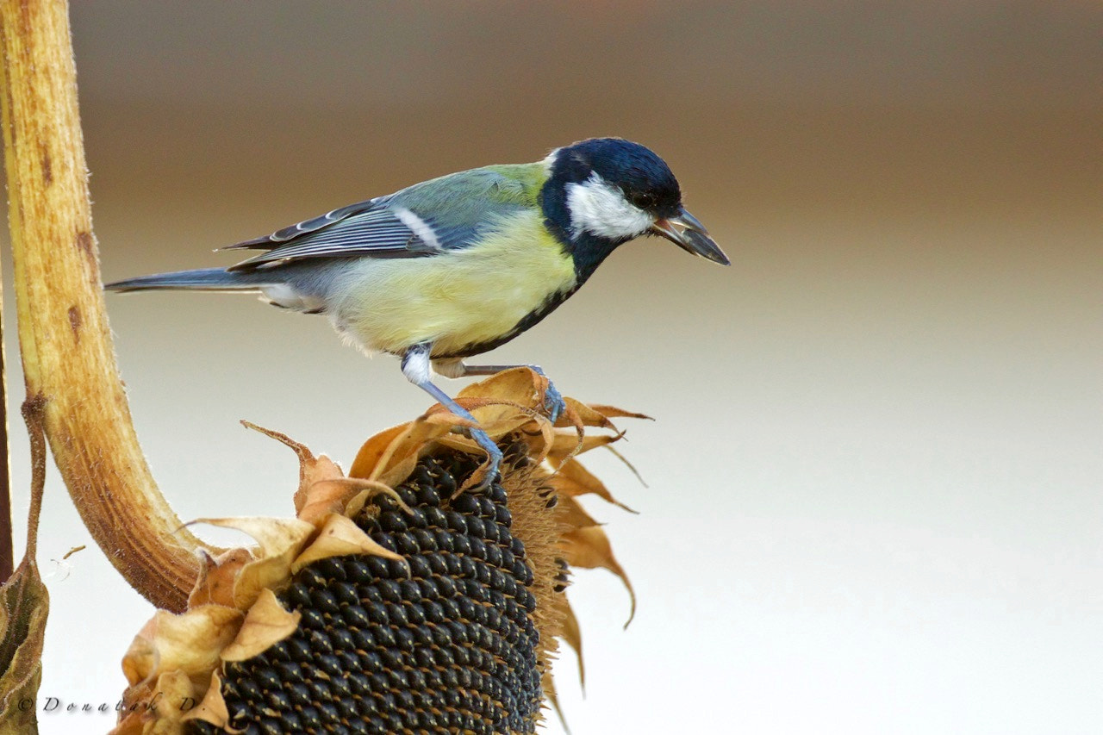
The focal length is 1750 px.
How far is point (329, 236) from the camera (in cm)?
37.5
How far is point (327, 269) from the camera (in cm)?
37.8
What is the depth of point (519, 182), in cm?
39.4
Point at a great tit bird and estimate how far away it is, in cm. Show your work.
Position in the image: (459, 258)
Edges: (110, 288), (684, 208)
Size in pixels = sqrt((684 - 110)**2 + (288 - 208)**2) = 580 px
True size ~ 12.4 cm
Depth = focal length * true size / size in pixels = 1750 * 12.4 / 580 = 37.4 cm
